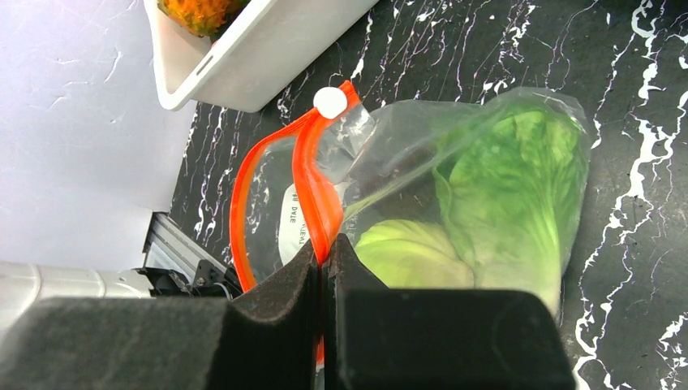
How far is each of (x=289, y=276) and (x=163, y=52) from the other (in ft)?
1.727

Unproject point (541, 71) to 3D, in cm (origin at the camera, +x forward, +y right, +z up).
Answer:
(33.0, 18.7, 12.0)

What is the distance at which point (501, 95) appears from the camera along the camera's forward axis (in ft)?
1.133

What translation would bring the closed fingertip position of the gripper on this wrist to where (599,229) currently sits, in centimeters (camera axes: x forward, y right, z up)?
(14.2, 22.2, -0.9)

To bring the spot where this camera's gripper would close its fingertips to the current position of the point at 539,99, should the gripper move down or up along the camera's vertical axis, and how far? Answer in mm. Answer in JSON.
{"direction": "up", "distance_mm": 109}

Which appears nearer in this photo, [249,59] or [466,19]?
[466,19]

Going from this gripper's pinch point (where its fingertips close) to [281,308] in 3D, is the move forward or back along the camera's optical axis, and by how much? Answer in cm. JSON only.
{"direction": "back", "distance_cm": 7.5}

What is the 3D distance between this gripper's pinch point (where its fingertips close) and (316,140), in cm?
5.0

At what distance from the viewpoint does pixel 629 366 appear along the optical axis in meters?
0.272

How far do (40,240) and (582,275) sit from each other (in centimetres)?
81.0

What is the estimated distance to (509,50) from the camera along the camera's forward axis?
0.350 meters

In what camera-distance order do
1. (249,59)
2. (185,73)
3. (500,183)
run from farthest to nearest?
(185,73) > (249,59) > (500,183)

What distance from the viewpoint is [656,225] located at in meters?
0.270

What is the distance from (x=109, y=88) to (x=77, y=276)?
0.382 meters

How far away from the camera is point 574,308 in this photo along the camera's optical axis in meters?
0.297

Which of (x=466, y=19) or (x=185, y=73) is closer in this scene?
(x=466, y=19)

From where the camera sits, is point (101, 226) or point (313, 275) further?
point (101, 226)

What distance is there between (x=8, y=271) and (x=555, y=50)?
1.845 feet

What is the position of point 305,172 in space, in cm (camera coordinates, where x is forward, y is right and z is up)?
(14.5, -1.6, 1.1)

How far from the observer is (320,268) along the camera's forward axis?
0.124 meters

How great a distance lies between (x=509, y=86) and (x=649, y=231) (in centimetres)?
17.2

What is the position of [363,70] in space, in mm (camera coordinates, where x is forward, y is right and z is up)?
(458, 25, 167)

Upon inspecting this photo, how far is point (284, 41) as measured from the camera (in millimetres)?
437

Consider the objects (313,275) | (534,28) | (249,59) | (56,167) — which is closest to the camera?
(313,275)

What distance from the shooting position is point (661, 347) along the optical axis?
10.33 inches

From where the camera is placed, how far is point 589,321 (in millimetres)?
290

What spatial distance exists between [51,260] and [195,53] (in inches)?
18.46
